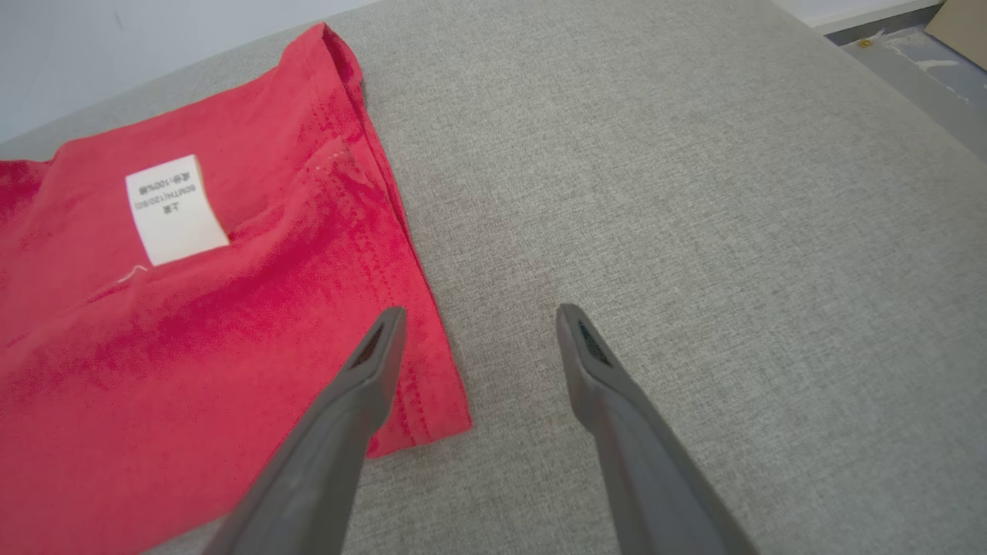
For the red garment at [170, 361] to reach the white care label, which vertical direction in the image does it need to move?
up
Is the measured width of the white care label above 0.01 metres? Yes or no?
yes
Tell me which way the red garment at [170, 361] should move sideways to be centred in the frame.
right
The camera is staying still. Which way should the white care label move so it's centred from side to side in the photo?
right
